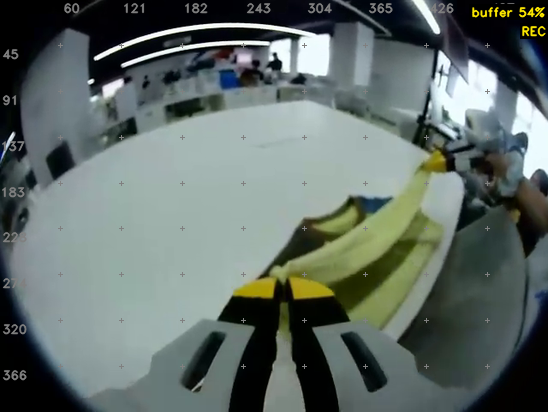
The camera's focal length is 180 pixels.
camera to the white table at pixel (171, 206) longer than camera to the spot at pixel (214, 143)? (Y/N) N
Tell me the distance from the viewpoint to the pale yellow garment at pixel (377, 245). 0.175 m
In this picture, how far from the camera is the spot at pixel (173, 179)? 0.408 m
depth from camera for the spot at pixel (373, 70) 3.369 m
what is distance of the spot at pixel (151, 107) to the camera 1.523 m
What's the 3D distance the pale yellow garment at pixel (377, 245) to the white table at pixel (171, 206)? 0.371 m
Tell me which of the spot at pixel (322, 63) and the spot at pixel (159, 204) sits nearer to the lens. the spot at pixel (159, 204)
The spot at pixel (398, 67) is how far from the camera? 2.810 m
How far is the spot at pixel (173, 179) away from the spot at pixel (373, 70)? 5.227 m
